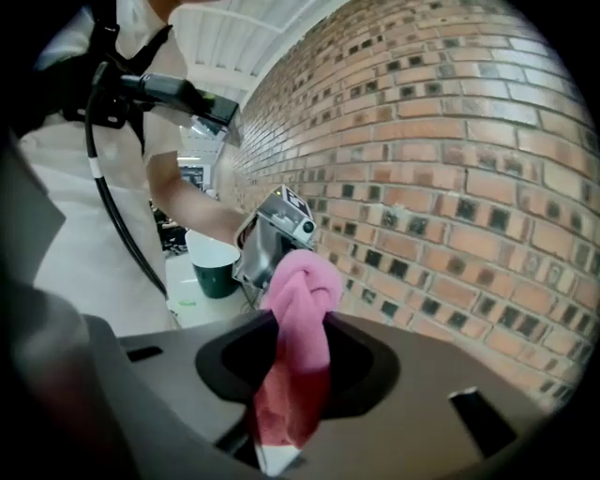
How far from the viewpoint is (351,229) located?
438 millimetres

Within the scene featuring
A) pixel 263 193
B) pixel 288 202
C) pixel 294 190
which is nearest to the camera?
pixel 288 202

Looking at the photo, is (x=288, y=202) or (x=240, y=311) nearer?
(x=288, y=202)

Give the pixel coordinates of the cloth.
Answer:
(300,320)

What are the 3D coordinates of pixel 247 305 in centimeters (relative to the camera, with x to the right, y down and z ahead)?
(-64.6, 82.2, 158.9)

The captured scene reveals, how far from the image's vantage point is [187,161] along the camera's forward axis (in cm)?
390.4

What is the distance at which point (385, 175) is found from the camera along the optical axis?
327 millimetres

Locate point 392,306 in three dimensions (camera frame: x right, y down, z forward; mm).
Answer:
(262, 193, 339)

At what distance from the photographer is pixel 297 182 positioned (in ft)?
2.098

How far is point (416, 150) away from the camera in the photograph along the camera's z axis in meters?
0.250

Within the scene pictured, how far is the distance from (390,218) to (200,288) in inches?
90.58

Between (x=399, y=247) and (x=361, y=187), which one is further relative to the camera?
(x=361, y=187)

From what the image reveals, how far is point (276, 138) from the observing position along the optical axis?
2.545 feet

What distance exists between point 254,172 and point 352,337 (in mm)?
1275

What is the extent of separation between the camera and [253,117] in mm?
1108

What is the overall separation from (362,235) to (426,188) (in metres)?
0.214

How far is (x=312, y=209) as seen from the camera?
22.70 inches

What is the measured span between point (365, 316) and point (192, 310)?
6.288ft
